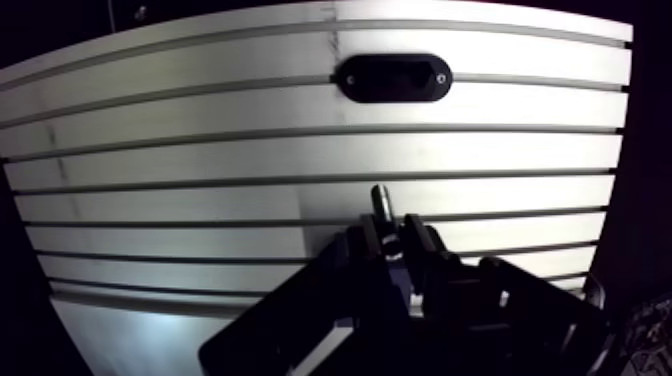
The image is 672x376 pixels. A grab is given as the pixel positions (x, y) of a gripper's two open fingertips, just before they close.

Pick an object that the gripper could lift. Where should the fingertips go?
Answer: [[392, 120], [401, 33]]

